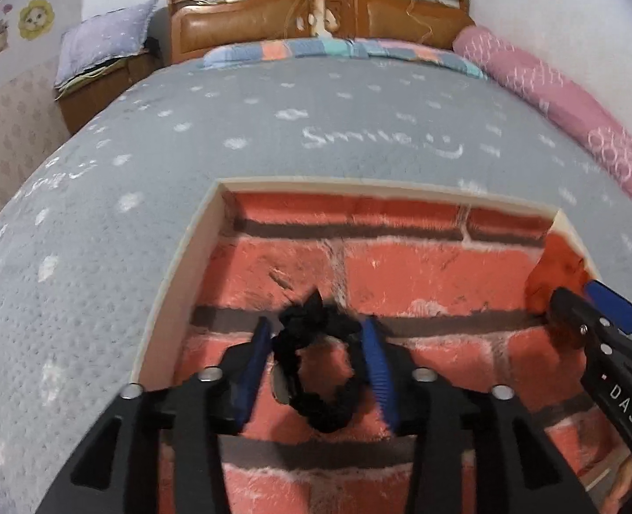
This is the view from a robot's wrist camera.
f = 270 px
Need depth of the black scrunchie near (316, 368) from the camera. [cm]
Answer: 14.3
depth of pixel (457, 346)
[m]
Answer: 0.148
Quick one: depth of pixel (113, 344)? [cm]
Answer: 14.7
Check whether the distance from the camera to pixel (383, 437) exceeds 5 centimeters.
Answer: Yes.
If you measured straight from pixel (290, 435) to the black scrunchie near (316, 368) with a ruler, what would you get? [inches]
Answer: 1.6
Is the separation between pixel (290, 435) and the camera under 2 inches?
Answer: No.
